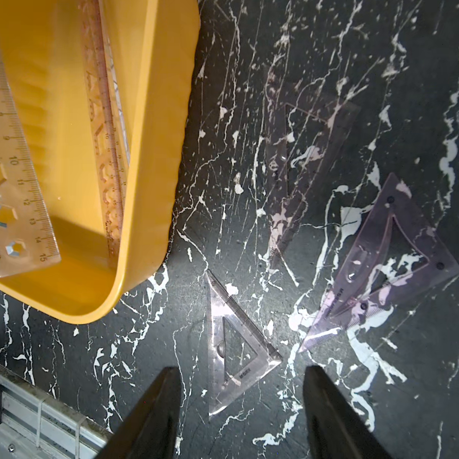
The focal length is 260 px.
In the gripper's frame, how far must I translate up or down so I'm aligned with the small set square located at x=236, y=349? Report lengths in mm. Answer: down: 85
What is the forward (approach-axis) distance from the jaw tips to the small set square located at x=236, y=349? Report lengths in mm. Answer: 85
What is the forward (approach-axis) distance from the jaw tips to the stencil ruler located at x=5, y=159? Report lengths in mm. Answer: 113
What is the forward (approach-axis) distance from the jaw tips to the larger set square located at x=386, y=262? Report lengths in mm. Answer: 79
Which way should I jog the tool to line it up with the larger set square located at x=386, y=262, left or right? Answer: right
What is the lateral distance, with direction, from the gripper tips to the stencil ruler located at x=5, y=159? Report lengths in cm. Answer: left: 16.3
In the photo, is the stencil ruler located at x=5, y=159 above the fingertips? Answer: yes
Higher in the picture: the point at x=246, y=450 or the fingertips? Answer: the fingertips
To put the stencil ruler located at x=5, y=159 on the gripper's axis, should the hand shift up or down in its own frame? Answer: up
